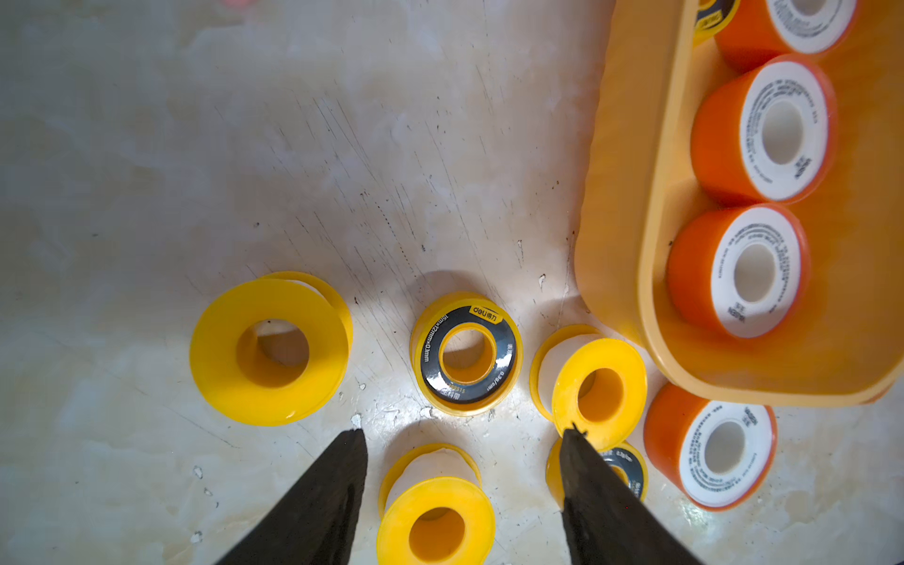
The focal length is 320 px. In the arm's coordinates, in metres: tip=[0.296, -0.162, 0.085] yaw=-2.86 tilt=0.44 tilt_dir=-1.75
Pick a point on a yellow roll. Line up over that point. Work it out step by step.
Yellow roll: at (265, 393)
Where the gripper would land: (430, 379)
Offset right in the picture ≈ -0.067 m
Offset up in the picture ≈ 0.003 m
Picture right, in the arm's axes = (cos(yaw), sin(yaw)) = (cos(-2.86), sin(-2.86)) = (-0.961, -0.278)
Picture up, in the arm's axes = (-sin(yaw), cos(yaw)) = (0.278, -0.961)
Move = offset right · picture right + offset up · picture up = -0.067 · (-0.961, -0.278) + 0.003 · (0.278, -0.961) = (0.065, 0.016) m
Target = tip + move = (0.296, -0.162) + (0.065, 0.016) = (0.361, -0.146) m
Distance to move = √(0.065² + 0.016²) = 0.067 m
Lined up already (within 0.02 m)? 0.067 ≥ 0.02, so no
